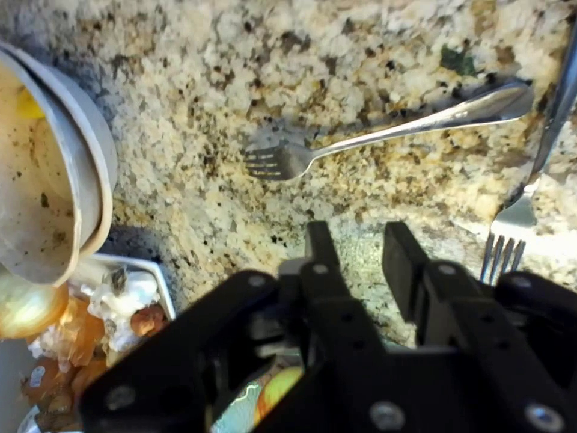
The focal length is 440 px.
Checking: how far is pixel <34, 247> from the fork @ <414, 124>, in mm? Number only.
369

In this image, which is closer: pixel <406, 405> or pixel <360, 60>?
pixel <406, 405>

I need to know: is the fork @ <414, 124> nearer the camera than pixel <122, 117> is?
Yes.

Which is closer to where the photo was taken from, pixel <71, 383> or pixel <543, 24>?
pixel <543, 24>

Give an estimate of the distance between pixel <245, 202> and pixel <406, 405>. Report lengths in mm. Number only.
315

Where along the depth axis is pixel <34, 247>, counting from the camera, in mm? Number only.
425

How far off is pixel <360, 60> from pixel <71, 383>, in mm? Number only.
512

